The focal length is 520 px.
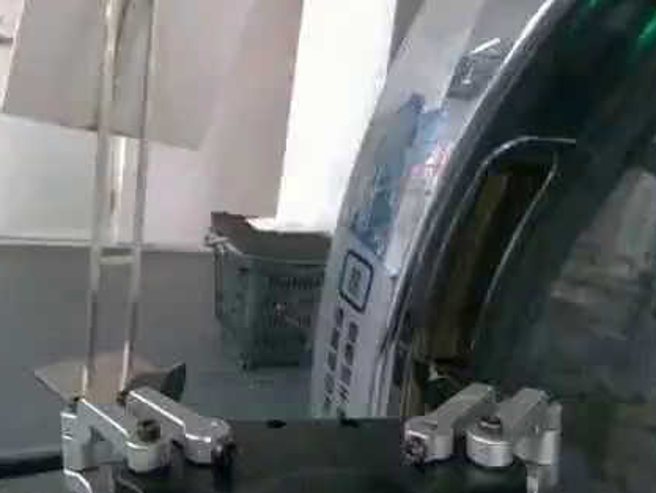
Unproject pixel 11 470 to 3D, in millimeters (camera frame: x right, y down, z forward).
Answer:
(-379, 268, 586)

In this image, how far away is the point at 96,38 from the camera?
118.8 cm

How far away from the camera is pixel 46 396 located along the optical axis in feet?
3.938

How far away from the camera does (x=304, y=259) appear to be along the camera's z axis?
1.371 metres

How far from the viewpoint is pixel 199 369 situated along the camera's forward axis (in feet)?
4.724

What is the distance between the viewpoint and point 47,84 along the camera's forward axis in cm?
113.3

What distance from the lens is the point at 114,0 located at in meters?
1.193

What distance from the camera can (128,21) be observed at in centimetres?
123.3

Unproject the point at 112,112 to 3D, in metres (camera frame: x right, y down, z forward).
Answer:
(-0.543, -0.336, 1.264)

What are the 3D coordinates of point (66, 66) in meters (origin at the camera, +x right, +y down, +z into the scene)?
(-0.608, -0.417, 1.156)

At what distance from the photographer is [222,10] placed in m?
1.415

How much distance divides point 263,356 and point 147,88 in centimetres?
77.2

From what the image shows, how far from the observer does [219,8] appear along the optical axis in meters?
1.406
